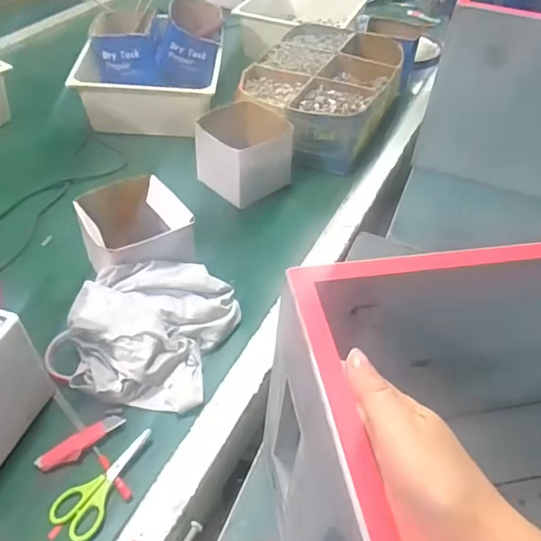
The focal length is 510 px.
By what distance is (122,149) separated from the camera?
1037mm

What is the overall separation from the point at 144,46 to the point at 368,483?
1091mm

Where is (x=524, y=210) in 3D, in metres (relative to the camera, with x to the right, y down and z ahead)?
(0.468, -0.110, 0.944)

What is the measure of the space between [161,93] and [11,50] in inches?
26.53

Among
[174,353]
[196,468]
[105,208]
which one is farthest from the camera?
[105,208]

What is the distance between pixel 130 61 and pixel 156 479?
0.900 meters

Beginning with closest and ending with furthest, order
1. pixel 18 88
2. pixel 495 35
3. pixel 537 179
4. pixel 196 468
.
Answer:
1. pixel 196 468
2. pixel 495 35
3. pixel 537 179
4. pixel 18 88

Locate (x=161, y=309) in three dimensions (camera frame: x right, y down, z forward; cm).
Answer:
(-14.1, 5.0, 66.0)

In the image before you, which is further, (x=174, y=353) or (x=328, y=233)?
(x=328, y=233)

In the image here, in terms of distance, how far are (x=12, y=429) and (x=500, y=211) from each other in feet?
2.804

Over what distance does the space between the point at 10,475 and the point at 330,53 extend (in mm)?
961

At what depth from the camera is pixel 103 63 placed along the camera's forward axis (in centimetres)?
110.8

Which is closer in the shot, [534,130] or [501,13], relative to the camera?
[501,13]

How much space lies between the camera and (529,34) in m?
0.803

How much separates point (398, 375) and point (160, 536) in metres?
0.298

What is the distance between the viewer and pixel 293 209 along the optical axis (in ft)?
3.140

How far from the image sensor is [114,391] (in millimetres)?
619

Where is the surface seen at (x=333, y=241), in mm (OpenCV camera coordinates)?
(105, -49, 855)

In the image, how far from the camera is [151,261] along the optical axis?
688 mm

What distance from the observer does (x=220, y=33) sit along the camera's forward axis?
1.151m

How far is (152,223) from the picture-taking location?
75.3 centimetres

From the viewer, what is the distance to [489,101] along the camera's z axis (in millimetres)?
886

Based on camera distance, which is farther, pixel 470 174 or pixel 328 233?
pixel 470 174
